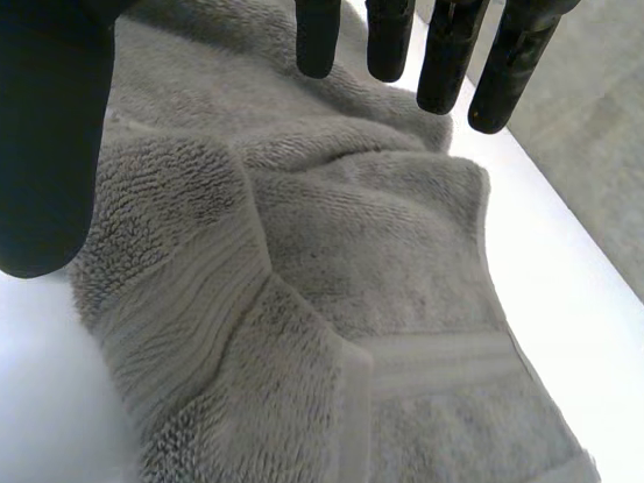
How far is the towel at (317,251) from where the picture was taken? The range from the camera to the towel at (317,251) is 244 mm.
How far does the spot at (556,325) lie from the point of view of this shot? The z-distance from the camera to the spot at (556,325) is 397 mm.
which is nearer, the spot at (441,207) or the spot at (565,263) Of the spot at (565,263) and the spot at (441,207), the one nearer the lens is the spot at (441,207).
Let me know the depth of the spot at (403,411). The camera is separated from the spot at (403,411) by 219 mm.
